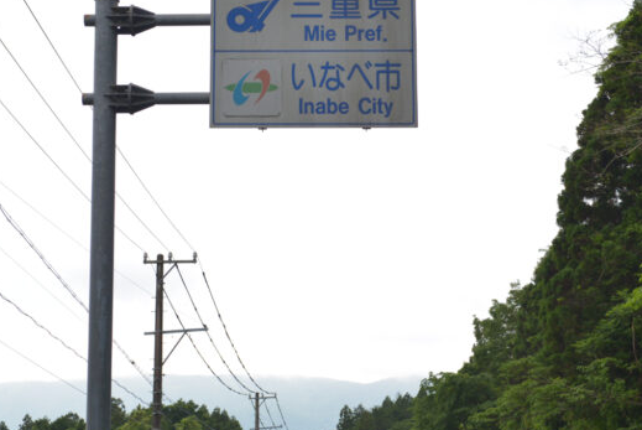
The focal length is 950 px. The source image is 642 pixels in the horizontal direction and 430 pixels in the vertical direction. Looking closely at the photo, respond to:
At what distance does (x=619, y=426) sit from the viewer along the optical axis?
3192 cm

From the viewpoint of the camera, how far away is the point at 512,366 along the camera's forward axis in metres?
44.6

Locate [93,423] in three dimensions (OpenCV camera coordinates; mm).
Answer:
(-1784, 1630, 7411)

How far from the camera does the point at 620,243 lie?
33125mm

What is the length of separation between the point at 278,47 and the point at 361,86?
0.76 m

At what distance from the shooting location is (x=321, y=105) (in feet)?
25.7

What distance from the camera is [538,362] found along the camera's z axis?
3841cm

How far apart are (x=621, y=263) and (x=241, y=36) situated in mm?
27733

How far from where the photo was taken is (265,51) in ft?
26.1

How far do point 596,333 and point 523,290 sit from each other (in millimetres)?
22235

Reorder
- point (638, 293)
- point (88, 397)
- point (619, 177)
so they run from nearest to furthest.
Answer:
1. point (88, 397)
2. point (638, 293)
3. point (619, 177)

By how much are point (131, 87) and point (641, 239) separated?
27794 millimetres

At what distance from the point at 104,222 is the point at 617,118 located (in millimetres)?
29271

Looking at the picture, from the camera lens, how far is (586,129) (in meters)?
36.4

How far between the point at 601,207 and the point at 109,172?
3028 cm

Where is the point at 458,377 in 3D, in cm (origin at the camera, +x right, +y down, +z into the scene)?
(958, 1130, 6584)

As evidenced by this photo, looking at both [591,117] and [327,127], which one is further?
[591,117]

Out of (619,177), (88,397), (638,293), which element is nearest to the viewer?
(88,397)

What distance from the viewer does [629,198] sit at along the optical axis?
34675 mm

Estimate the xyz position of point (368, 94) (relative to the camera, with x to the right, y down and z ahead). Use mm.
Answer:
(386, -978, 7858)

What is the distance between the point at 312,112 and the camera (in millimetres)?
7823

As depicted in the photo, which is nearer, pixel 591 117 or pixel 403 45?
pixel 403 45

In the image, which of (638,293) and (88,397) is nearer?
(88,397)
